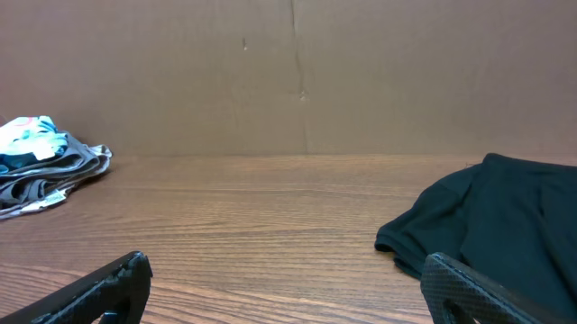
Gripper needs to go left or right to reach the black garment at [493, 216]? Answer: Right!
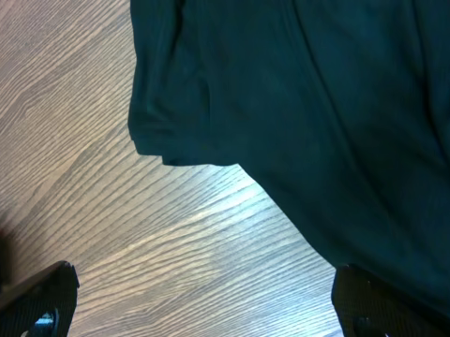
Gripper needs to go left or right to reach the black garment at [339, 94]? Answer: Right!
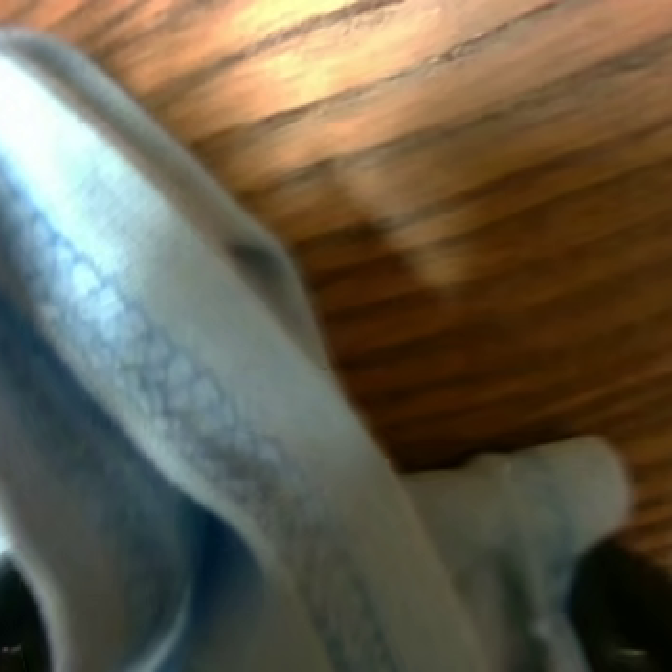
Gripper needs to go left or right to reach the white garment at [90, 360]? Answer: Left!
